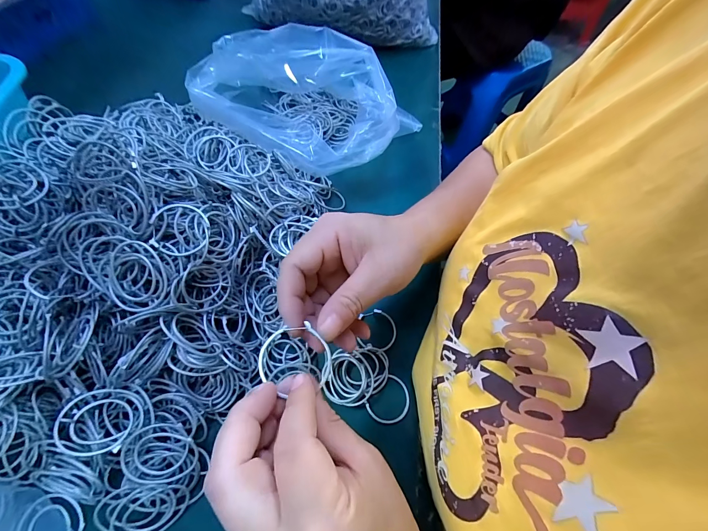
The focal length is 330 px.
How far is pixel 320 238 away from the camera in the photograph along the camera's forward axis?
0.203m

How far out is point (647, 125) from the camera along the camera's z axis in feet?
0.464

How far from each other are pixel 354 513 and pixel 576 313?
13.1 cm

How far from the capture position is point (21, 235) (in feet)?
0.816

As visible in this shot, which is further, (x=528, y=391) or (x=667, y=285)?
(x=528, y=391)

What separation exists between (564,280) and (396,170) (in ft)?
0.906

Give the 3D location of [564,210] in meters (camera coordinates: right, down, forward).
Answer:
(0.111, -0.029, 0.172)

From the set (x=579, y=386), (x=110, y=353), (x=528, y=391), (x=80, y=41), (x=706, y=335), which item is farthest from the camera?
(x=80, y=41)

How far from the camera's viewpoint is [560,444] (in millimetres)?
142

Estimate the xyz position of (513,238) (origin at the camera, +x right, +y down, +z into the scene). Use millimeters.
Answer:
(96, -16, 197)

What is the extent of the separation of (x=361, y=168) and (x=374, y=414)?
266 millimetres

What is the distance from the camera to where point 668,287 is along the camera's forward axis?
123mm

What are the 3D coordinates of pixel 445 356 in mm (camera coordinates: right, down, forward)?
(62, 61, 219)

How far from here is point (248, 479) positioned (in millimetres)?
134

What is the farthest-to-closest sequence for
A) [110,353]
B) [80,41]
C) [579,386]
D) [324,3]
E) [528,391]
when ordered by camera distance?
1. [80,41]
2. [324,3]
3. [110,353]
4. [528,391]
5. [579,386]

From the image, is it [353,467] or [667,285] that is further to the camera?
[353,467]

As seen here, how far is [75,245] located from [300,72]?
28.5cm

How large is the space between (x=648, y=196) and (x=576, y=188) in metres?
0.032

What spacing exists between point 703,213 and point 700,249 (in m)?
0.013

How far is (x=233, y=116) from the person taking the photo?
0.362 meters

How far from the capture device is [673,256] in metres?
0.124

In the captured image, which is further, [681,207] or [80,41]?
[80,41]

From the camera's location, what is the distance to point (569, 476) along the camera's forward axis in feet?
0.426
